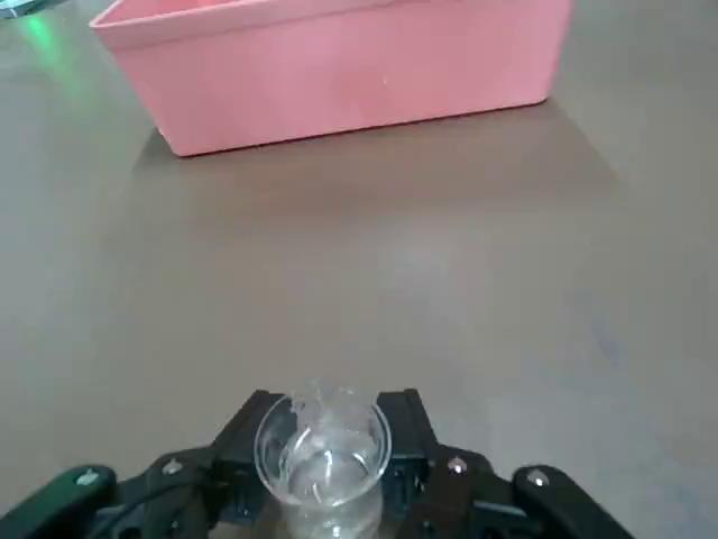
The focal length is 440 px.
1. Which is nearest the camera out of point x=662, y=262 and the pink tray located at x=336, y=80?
point x=662, y=262
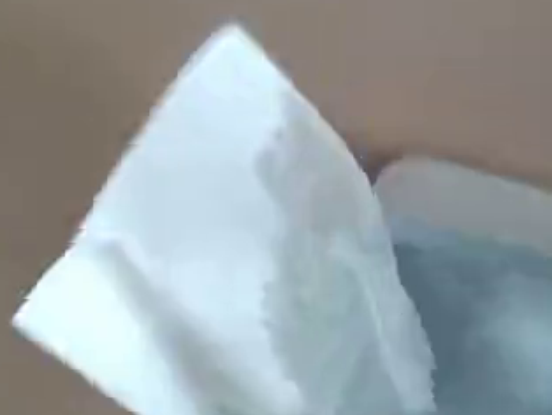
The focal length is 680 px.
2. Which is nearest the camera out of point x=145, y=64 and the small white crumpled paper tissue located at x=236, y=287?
the small white crumpled paper tissue located at x=236, y=287
